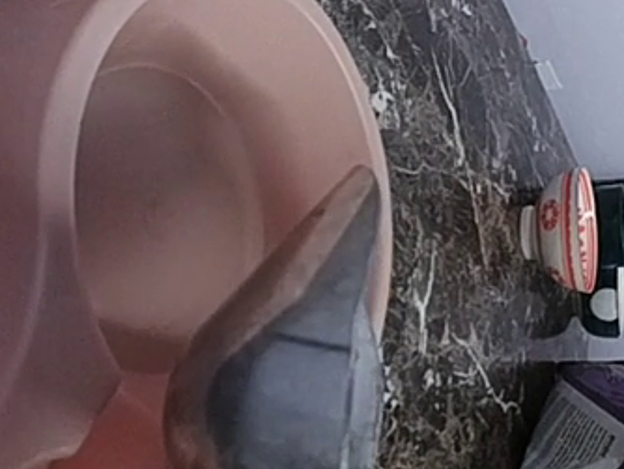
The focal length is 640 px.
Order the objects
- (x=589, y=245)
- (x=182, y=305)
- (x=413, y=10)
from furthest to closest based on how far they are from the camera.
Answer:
(x=589, y=245)
(x=413, y=10)
(x=182, y=305)

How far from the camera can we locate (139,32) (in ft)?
0.518

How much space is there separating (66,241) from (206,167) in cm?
10.0

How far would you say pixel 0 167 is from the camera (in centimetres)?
10.5

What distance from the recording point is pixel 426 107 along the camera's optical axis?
38.5cm

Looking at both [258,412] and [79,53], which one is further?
[79,53]

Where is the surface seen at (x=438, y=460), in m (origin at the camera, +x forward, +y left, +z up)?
(0.375, -0.077, -0.140)

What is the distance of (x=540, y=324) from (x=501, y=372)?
0.151 metres

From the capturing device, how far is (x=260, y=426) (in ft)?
0.261

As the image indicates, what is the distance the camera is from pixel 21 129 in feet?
0.346

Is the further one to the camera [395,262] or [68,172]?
[395,262]

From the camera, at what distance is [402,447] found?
0.333m

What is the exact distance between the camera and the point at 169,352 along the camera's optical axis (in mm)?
186

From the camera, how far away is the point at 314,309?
0.082m

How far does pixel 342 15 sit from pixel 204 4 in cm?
15.5

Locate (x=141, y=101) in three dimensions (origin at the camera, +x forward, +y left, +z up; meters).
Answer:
(0.178, 0.050, 0.038)

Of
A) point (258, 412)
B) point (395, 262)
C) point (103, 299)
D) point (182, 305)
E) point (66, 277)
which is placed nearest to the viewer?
point (258, 412)

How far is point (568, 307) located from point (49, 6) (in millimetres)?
739

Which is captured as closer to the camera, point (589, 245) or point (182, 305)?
point (182, 305)

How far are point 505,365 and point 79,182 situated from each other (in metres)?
0.423

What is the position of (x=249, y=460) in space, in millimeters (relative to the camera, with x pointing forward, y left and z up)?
(80, 8, -29)

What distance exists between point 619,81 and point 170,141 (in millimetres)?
705

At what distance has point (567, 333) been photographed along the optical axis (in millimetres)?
732
